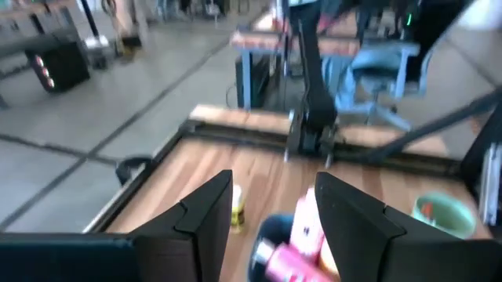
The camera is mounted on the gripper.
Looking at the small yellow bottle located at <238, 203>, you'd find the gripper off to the right in this shot.
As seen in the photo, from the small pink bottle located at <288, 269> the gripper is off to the left.
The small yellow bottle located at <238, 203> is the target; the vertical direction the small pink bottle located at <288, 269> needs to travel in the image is up.
